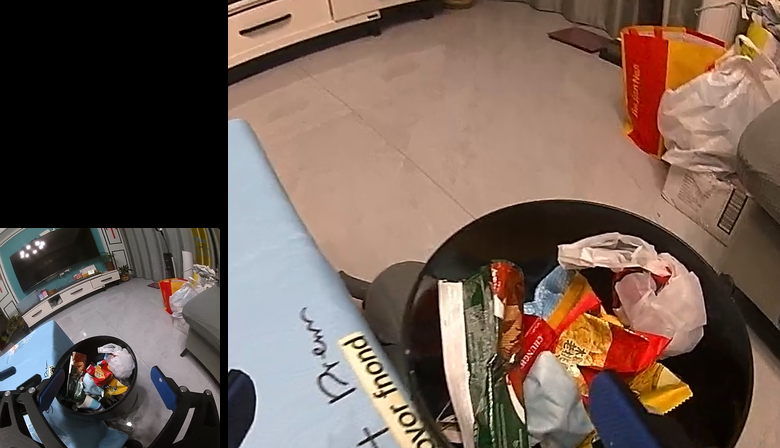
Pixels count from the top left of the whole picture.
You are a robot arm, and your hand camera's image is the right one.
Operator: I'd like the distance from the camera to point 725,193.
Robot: 837 millimeters or so.
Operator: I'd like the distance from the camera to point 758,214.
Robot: 591 millimeters or so.
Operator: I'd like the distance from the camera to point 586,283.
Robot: 324 millimeters or so.
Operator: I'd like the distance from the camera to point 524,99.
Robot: 1335 millimeters or so.
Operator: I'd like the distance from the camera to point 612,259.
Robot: 285 millimeters or so.
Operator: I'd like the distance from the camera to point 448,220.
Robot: 902 millimeters or so.
